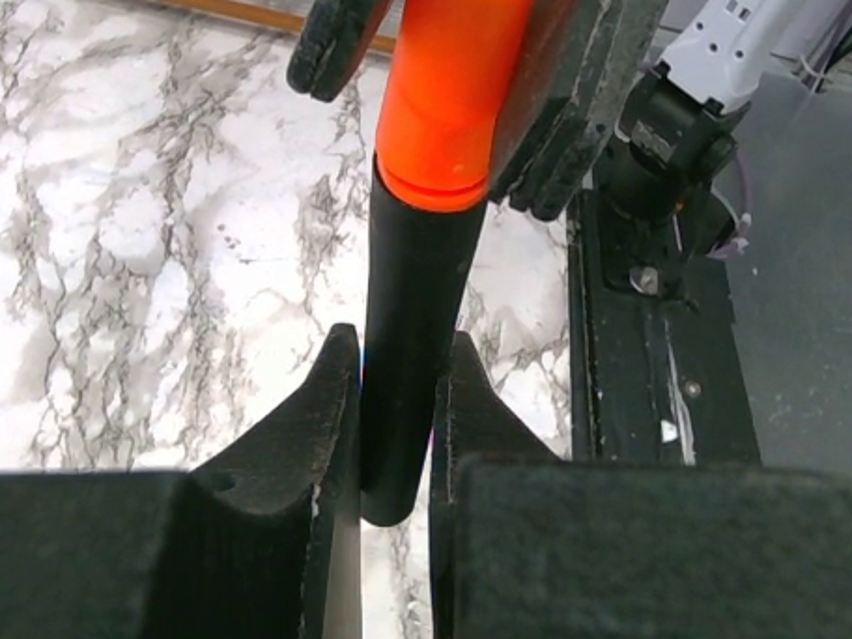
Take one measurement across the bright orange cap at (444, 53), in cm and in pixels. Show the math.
True span ≈ 1.4 cm
Endpoints: (399, 42), (513, 71)
Span in pixels = √((513 − 399)² + (71 − 42)²) = 118 px
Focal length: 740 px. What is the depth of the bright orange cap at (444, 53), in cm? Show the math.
Distance = focal length × true span ÷ span in pixels = 740 × 1.4 ÷ 118 = 8.8 cm
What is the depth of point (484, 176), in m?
0.095
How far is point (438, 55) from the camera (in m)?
0.087
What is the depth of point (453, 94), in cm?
8.8
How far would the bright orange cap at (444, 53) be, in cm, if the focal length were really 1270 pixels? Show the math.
Distance = focal length × true span ÷ span in pixels = 1270 × 1.4 ÷ 118 = 15.1 cm
